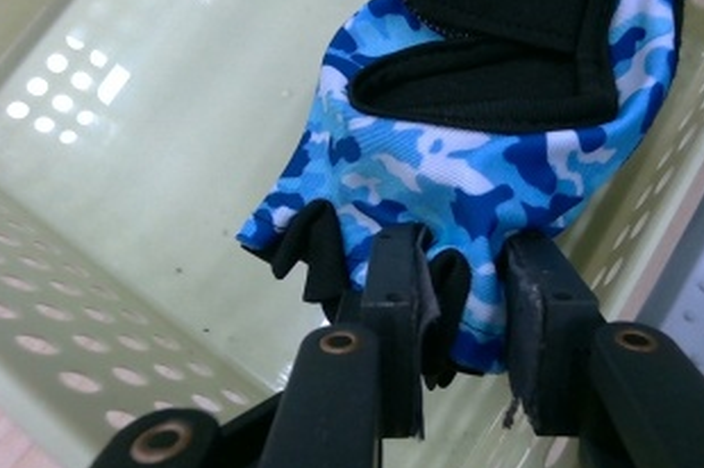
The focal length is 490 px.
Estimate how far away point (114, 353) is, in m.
0.129
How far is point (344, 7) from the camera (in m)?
0.205
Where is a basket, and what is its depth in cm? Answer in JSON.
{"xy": [128, 62], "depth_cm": 21.2}
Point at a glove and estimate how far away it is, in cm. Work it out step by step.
Position in the image: (489, 96)
Endpoints: (336, 37), (591, 190)
Apparent size = sqrt((591 - 336)^2 + (190 - 37)^2) = 297 px
Physical size ≈ 5.9 cm
Distance = focal length * physical size / apparent size = 490 * 5.9 / 297 = 9.7 cm
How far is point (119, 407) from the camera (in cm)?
10.8
